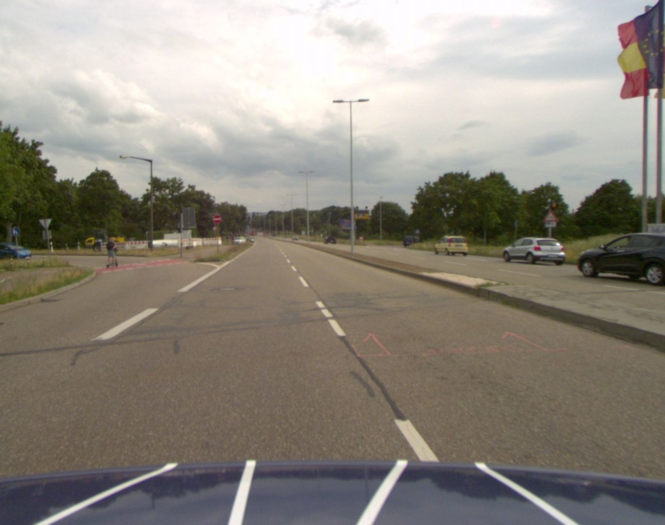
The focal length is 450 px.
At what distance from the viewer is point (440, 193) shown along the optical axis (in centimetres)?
7543

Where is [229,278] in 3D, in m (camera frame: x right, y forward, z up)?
(-4.16, 17.01, -0.63)

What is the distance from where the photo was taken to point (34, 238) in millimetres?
55339

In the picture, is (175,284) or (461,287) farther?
(175,284)

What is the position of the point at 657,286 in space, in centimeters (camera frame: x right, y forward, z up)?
(842, 1389, -58)

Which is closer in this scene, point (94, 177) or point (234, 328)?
point (234, 328)

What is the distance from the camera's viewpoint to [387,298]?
10181 mm

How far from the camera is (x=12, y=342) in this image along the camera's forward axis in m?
6.55

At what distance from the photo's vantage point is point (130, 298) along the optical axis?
11792mm

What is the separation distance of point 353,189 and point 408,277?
16.5 metres

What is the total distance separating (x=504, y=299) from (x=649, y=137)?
39870mm

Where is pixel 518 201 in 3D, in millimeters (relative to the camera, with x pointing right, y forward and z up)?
(30432, 83347, 10605)

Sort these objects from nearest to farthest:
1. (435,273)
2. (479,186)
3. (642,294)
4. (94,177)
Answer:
(642,294)
(435,273)
(94,177)
(479,186)

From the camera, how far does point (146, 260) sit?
97.9ft

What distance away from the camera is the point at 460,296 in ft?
33.7

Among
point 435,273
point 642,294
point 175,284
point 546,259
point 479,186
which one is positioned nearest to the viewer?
point 642,294

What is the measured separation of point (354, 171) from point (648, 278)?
17156 millimetres

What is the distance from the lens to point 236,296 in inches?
474

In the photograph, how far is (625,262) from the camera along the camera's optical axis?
1616 centimetres

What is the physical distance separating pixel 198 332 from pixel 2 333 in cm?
372

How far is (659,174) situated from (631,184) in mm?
56339

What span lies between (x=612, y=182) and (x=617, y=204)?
14.2ft

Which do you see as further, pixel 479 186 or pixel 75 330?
pixel 479 186
